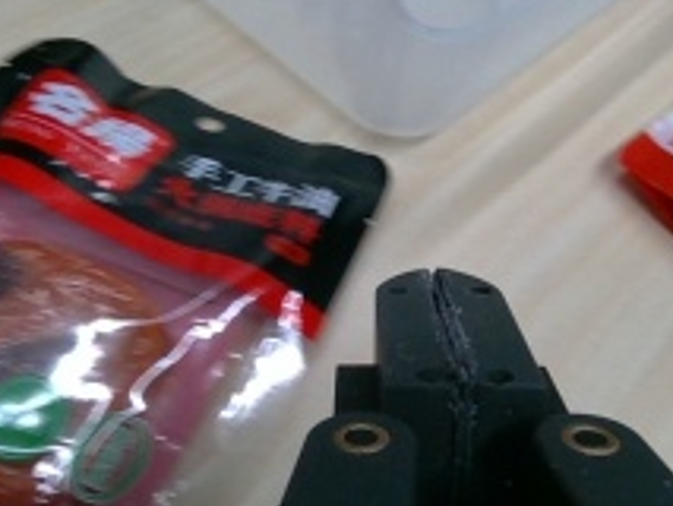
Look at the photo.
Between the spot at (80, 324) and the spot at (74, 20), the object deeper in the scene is the spot at (74, 20).
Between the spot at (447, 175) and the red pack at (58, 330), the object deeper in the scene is the spot at (447, 175).
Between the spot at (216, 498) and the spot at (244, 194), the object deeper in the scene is the spot at (244, 194).
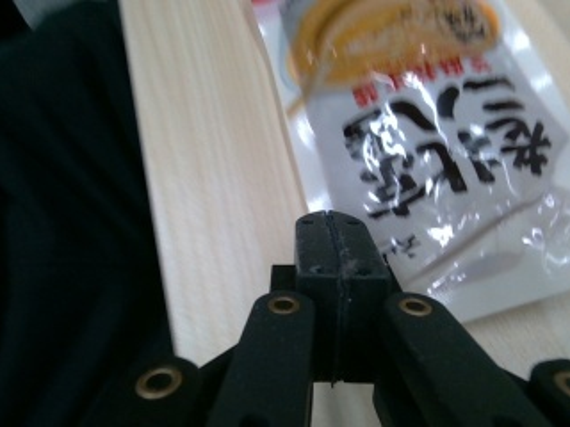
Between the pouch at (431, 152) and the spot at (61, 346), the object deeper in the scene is the spot at (61, 346).
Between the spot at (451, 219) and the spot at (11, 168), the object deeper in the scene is the spot at (11, 168).
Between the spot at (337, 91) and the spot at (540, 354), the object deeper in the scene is the spot at (337, 91).
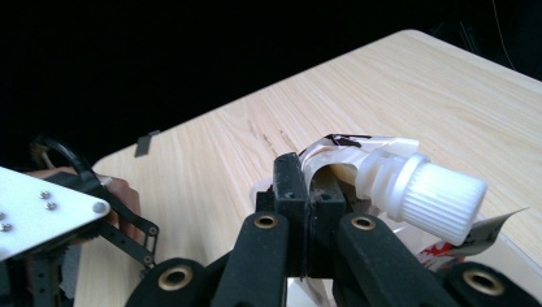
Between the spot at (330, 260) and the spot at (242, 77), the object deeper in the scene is the spot at (242, 77).
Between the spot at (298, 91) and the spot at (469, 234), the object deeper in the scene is the spot at (298, 91).
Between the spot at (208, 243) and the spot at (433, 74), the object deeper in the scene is the spot at (433, 74).
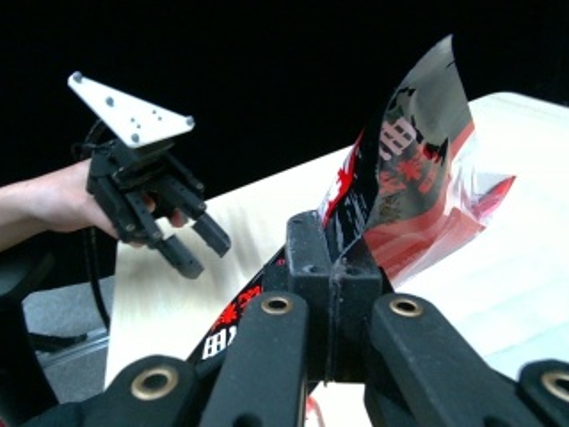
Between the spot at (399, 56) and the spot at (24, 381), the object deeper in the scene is the spot at (399, 56).
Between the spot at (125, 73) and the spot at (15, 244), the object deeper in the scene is the spot at (125, 73).
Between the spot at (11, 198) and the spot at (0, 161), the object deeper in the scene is the spot at (0, 161).
